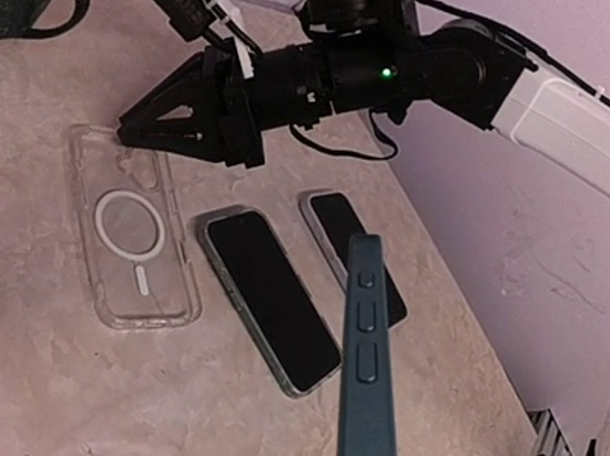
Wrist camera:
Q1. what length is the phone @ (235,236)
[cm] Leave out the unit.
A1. 15.5

